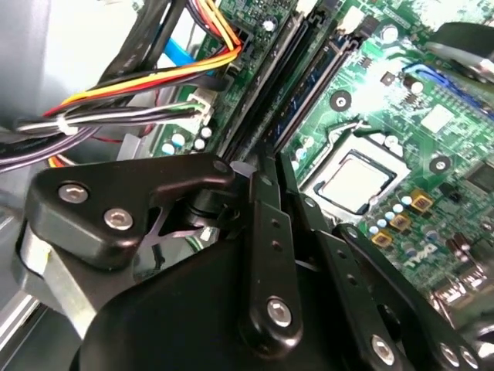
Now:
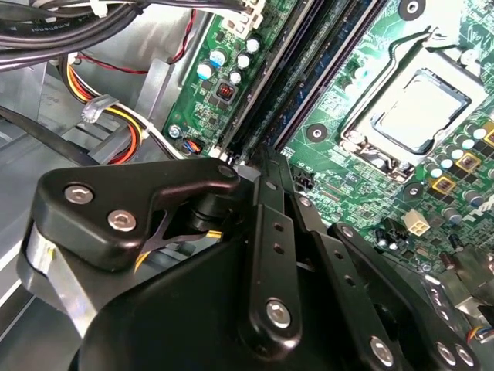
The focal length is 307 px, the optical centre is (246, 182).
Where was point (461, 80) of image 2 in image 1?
[387, 159]
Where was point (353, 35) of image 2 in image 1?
[292, 123]
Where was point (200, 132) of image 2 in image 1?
hidden
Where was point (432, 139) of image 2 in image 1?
[368, 203]
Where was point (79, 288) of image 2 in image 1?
on the gripper
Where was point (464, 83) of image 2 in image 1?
[389, 161]
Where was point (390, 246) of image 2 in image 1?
hidden
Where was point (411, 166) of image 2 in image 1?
[352, 223]
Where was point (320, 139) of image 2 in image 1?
hidden
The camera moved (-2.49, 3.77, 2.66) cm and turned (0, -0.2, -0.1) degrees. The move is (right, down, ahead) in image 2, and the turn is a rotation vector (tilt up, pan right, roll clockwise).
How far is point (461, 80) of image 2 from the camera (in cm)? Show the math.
In image 1: (387, 159)
Lens distortion: small
With the camera's turn undone = (387, 159) rotated by (0, 0.2, 0.1) degrees = (388, 159)
Parallax in y = 159 − 80 = 79 px
Pixels from centre = 159 − 182 = -23 px
Depth = (focal length × move down − pixels from centre × move ahead) / parallax = (307 × 3.77 − (-23) × 2.66) / 79 = (1157.39 − (-61.18)) / 79 = 1218.57 / 79 = 15.4 cm
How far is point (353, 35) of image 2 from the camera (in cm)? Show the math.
In image 1: (292, 123)
Lens distortion: small
With the camera's turn undone = (292, 123) rotated by (0, 0.2, 0.1) degrees = (293, 123)
Parallax in y = 123 − 35 = 88 px
Pixels from centre = 123 − 182 = -59 px
Depth = (focal length × move down − pixels from centre × move ahead) / parallax = (307 × 3.77 − (-59) × 2.66) / 88 = (1157.39 − (-156.94)) / 88 = 1314.33 / 88 = 14.9 cm
